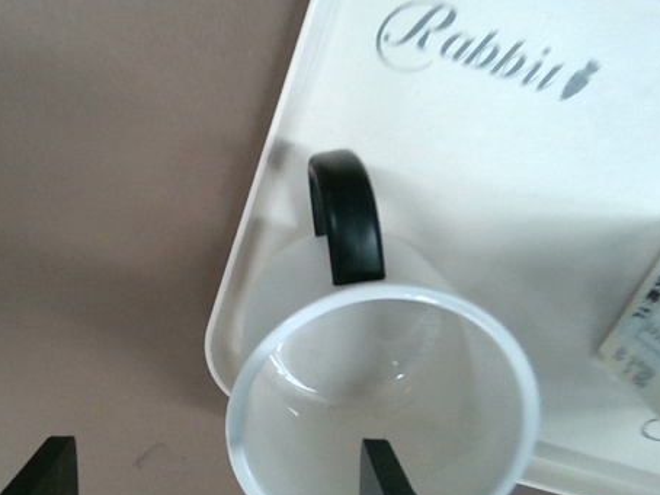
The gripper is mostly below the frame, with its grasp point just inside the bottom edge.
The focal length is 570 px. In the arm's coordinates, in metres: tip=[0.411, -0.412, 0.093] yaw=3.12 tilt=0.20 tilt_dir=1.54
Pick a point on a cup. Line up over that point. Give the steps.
Cup: at (378, 417)
Where the gripper would land: (229, 347)
Error right in the image ≈ 0.065 m
Error up in the image ≈ -0.030 m
Image right, in the arm's axes = (cos(yaw), sin(yaw)) = (cos(3.12), sin(3.12)) = (-1.000, 0.022)
Image up, in the arm's axes = (-sin(yaw), cos(yaw)) = (-0.022, -1.000)
Move = error right × image right + error up × image up = 0.065 × (-1.000, 0.022) + (-0.030) × (-0.022, -1.000) = (-0.064, 0.031) m
Target = tip + move = (0.411, -0.412) + (-0.064, 0.031) = (0.347, -0.381) m
Distance to move = √((-0.064)² + 0.031²) = 0.071 m
Lined up before moving (within 0.02 m)? 0.071 ≥ 0.02, so no
